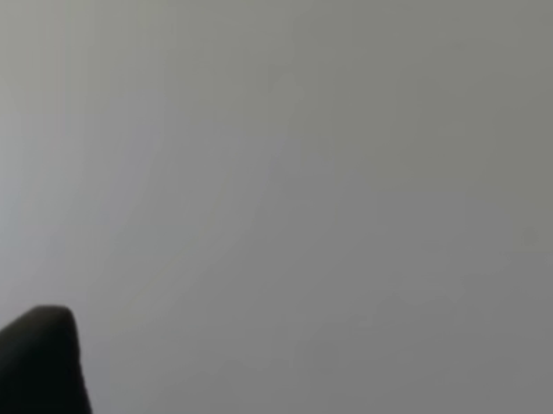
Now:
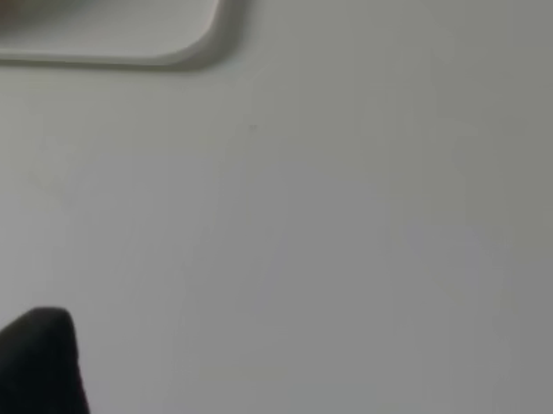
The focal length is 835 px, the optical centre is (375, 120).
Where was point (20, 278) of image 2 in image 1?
[216, 170]
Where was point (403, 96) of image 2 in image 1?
out of view
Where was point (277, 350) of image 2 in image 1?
[447, 307]
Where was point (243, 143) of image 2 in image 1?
[446, 69]
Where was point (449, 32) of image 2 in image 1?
out of view
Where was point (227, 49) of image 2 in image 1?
out of view
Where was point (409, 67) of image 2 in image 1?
out of view
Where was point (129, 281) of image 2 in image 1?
[316, 198]
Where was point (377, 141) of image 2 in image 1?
out of view
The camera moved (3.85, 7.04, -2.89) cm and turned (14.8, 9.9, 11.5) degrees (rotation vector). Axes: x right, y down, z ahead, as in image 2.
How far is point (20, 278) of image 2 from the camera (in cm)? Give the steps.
Match in image 1: (216, 170)
Lens distortion: small
Without the rotation = (216, 170) rotated by (-14.8, -9.9, -11.5) degrees = (84, 453)
Parallax in y = 453 − 278 = 175 px
Pixels from centre = 453 − 120 = 333 px
Depth = (focal length × move down − pixels from centre × move ahead) ÷ parallax = (835 × 7.04 − 333 × (-2.89)) ÷ 175 = (5878.4 − (-962.37)) ÷ 175 = 6840.77 ÷ 175 = 39.1 cm
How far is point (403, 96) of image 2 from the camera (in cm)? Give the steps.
Match in image 1: out of view, so can't triangulate
Depth by eye ≈ 46.3 cm
